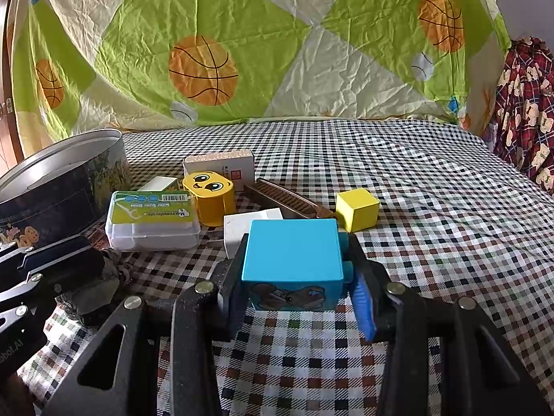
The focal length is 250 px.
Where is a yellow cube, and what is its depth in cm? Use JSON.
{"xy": [356, 207], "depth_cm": 19.5}
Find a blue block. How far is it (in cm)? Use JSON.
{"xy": [294, 270], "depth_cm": 8.6}
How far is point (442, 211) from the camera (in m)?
0.222
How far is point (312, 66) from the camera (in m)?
0.469
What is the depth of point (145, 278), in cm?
14.8
